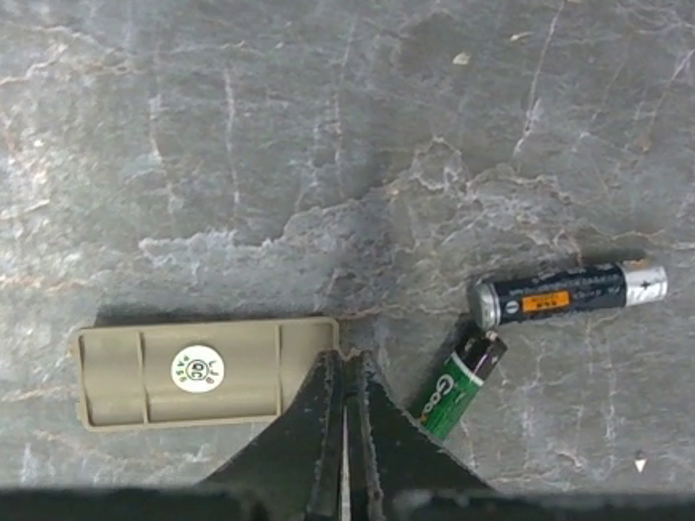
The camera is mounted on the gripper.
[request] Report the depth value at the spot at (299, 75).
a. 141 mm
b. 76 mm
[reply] a. 141 mm
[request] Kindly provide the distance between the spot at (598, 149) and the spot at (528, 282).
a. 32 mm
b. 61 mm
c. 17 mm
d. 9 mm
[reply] a. 32 mm
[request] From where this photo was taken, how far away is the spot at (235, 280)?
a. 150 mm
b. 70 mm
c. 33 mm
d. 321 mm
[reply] a. 150 mm
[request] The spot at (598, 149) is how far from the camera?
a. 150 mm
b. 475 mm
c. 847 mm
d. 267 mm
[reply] a. 150 mm
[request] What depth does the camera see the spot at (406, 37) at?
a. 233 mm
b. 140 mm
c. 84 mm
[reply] b. 140 mm
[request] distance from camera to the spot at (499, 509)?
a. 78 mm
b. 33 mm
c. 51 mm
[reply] b. 33 mm
